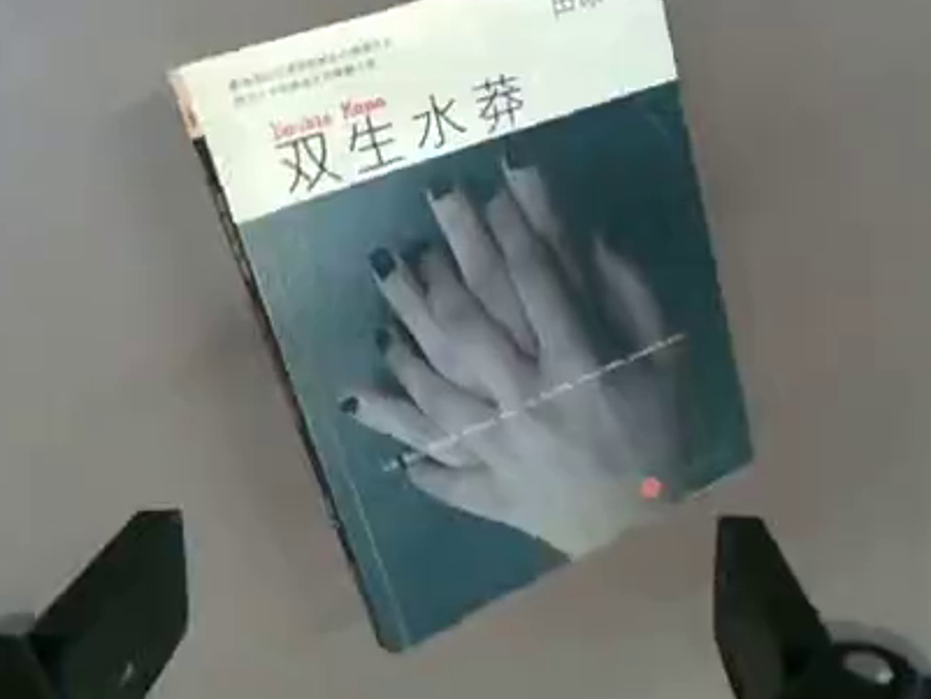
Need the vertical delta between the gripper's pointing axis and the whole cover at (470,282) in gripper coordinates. Up: 0.6 inches.
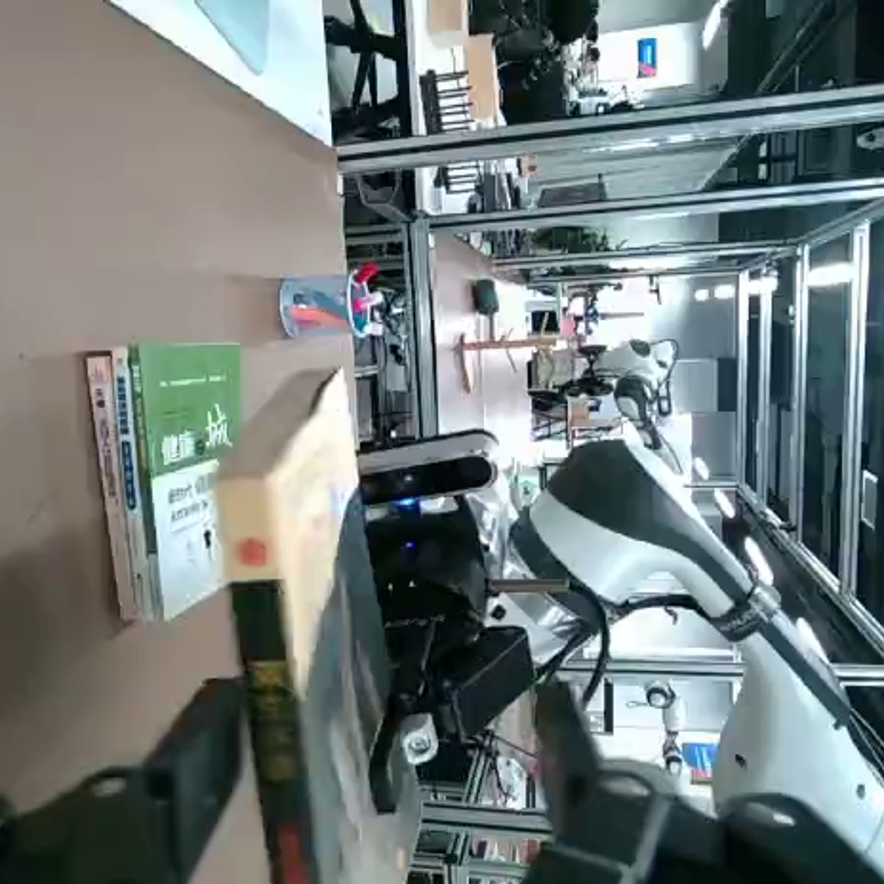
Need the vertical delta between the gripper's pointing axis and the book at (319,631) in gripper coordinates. Up: 0.8 inches.
